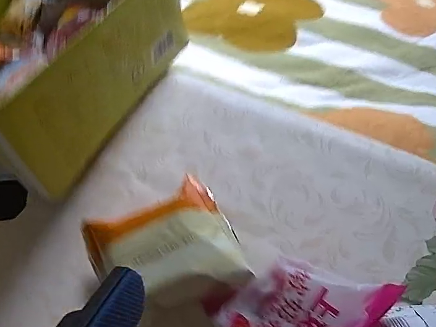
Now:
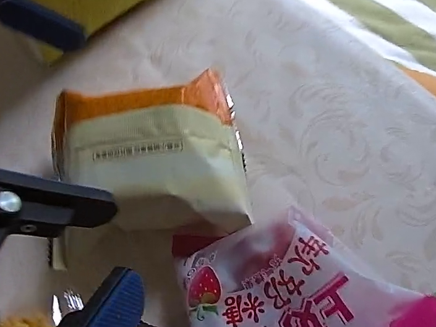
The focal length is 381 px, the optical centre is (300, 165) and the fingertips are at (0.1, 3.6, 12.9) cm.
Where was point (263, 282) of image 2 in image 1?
[276, 309]
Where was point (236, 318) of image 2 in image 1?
out of view
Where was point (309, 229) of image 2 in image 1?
[293, 266]
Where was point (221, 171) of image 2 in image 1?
[223, 247]
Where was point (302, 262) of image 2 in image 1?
[295, 288]
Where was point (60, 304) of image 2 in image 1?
out of view
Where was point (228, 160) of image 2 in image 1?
[225, 238]
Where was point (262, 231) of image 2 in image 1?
[264, 278]
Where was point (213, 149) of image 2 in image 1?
[213, 233]
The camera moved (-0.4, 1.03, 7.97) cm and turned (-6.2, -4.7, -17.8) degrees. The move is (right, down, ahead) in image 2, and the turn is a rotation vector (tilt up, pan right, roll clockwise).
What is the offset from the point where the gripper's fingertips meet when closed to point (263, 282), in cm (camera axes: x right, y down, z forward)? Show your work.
In image 1: (276, 309)
Lens distortion: too large to triangulate
Estimated depth ≈ 15.2 cm
Right of the camera = (x - centre x) × depth / focal length = (263 - 300) × 15.2 / 381 = -1.5 cm
Down from the camera = (y - centre y) × depth / focal length = (282 - 165) × 15.2 / 381 = 4.7 cm
Offset = (right, down, depth) - fingertips = (-1.5, 4.7, 15.2) - (0.1, 3.6, 12.9) = (-1.6, 1.1, 2.3) cm
Between the fingers? no
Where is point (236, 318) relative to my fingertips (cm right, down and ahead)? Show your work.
In image 1: out of view, so can't triangulate
Estimated depth ≈ 14.7 cm
Right of the camera ≈ -2.6 cm
Down from the camera ≈ 6.4 cm
Offset = (right, down, depth) - fingertips = (-2.6, 6.4, 14.7) - (0.1, 3.6, 12.9) = (-2.7, 2.8, 1.8) cm
Between the fingers? no
